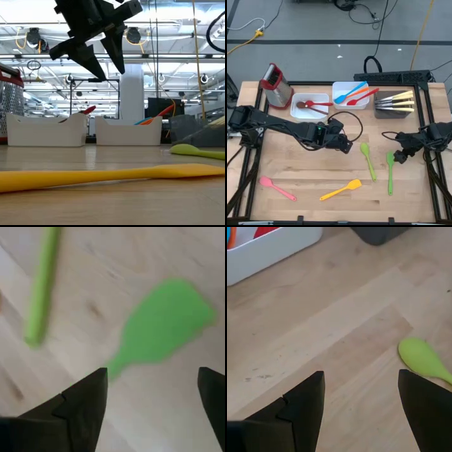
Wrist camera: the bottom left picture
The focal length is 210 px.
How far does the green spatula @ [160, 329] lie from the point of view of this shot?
around 13.5 centimetres

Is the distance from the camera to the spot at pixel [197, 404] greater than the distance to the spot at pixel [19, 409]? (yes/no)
no

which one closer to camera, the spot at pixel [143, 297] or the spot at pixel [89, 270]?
the spot at pixel [143, 297]

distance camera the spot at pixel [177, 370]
around 13.7 centimetres

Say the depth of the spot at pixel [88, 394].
around 7.5 centimetres

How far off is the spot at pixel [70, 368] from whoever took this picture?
around 20.5 centimetres

